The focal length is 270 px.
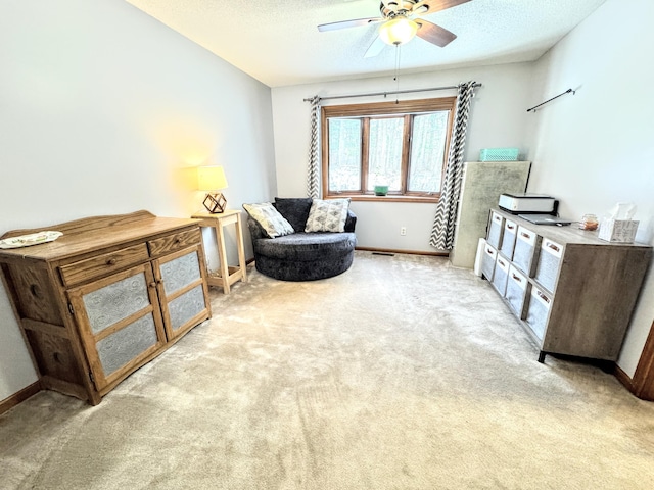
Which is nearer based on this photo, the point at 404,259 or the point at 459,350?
the point at 459,350

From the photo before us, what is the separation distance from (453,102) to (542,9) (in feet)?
4.40

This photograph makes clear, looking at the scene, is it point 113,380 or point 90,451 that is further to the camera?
point 113,380

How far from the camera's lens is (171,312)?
6.25ft

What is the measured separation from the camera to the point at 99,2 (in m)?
1.77

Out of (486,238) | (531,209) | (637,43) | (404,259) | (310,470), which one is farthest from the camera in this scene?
(404,259)

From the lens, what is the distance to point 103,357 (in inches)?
58.4

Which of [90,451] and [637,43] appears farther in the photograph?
[637,43]

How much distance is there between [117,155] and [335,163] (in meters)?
2.78

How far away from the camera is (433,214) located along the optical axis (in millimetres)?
3746

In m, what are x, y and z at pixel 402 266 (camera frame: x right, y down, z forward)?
(0.96, 0.28, 3.46)

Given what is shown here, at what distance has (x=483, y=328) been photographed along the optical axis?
83.8 inches

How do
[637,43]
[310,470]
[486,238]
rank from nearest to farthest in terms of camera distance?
[310,470], [637,43], [486,238]

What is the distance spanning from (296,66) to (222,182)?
5.46 feet

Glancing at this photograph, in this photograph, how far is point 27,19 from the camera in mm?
1443

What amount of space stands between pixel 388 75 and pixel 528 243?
269cm

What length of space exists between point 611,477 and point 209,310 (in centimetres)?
248

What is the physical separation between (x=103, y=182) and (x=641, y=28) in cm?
355

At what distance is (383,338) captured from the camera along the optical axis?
6.64 ft

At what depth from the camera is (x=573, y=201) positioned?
7.18 feet

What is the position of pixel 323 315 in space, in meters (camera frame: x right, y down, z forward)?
(-0.03, 0.61, 2.34)

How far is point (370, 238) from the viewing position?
411 centimetres

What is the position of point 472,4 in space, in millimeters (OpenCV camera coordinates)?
(1038, -1715, 1932)
